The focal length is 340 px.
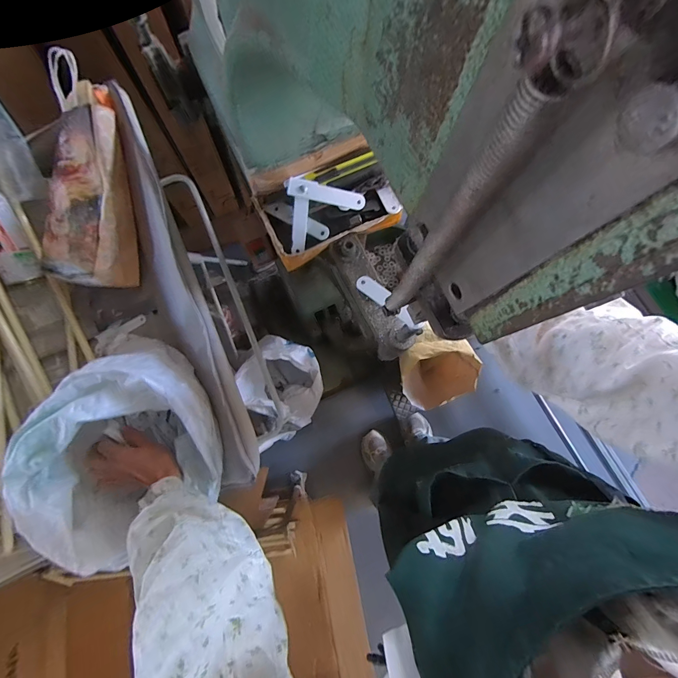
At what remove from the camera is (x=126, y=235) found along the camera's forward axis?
62.4cm

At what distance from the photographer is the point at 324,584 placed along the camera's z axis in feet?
3.579

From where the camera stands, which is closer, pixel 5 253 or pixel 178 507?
pixel 178 507

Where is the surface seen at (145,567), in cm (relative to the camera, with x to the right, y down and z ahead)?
(-22.4, 26.4, 38.9)

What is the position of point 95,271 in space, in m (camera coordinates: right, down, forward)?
(-0.405, -0.112, 0.559)

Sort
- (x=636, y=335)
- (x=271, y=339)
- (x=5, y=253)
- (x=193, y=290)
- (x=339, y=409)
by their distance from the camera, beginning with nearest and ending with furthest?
1. (x=636, y=335)
2. (x=193, y=290)
3. (x=5, y=253)
4. (x=271, y=339)
5. (x=339, y=409)

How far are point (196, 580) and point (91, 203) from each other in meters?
0.582

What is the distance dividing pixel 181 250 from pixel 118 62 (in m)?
0.626

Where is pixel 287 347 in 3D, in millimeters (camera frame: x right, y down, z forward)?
(-167, 29, 1089)

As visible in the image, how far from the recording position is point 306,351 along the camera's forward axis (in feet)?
3.720

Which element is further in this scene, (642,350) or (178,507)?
(178,507)

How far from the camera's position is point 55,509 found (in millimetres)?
436

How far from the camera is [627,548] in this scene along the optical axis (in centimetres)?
18.8

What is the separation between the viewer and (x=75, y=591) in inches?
43.84

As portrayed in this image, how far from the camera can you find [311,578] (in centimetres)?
108.2

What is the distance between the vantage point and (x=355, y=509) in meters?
1.202

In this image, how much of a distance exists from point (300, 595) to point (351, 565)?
18.4 cm

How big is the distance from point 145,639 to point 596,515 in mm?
408

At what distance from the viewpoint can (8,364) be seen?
0.622m

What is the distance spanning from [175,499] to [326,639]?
0.951 meters

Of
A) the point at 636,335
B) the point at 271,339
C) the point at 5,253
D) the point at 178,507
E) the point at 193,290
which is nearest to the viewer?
the point at 636,335

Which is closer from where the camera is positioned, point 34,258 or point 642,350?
point 642,350

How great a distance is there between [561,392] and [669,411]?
10.9 cm
